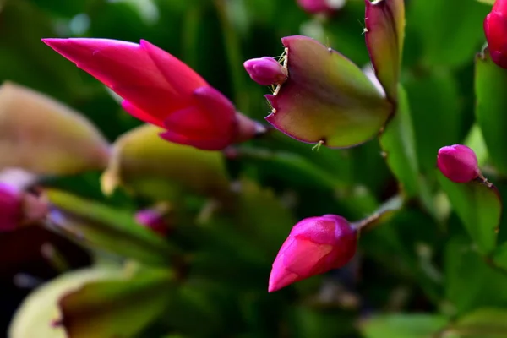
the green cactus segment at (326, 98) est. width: 2.2 cm.
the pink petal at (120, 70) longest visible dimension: 3.3 cm.
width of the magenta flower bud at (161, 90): 1.6 cm.
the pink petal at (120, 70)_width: 1.1 cm.
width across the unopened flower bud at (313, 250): 1.2 cm.
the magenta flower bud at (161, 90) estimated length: 5.3 cm.
